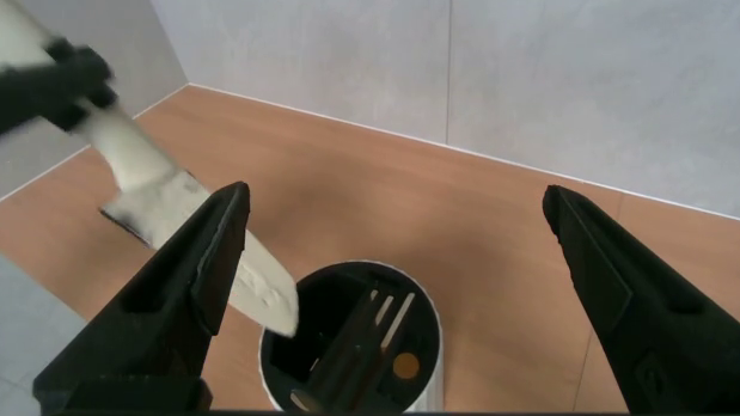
depth from camera for point (203, 126)
Answer: 100.8 centimeters.
Tell me the distance between the camera and point (524, 401).
Answer: 46.7 centimeters.
How far back is point (519, 199) relative to point (656, 151), as seen by the camera?
Answer: 10.3 centimeters.
Compared to point (521, 312), how much farther from the lens is point (364, 35)?
Answer: 16.9 centimeters.
Point (380, 367) — depth?
Answer: 31.1 centimeters.
